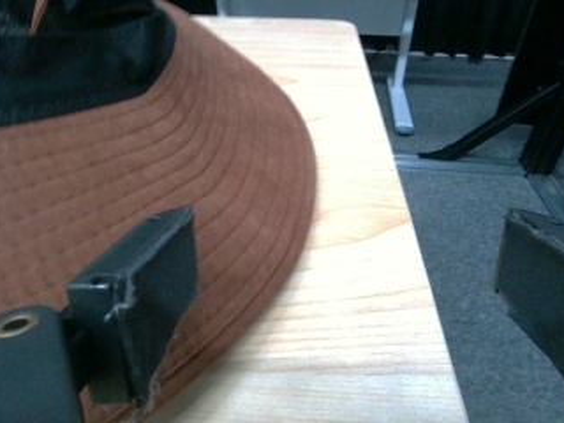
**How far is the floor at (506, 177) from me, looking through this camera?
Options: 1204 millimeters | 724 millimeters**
1204 millimeters

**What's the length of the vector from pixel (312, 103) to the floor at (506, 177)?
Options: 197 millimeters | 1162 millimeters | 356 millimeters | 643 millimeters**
1162 millimeters

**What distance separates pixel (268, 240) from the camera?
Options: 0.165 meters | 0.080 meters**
0.165 meters

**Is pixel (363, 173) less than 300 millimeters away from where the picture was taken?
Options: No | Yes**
Yes

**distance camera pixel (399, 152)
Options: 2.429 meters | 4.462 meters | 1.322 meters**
1.322 meters

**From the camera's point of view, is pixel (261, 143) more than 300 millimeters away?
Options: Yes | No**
No

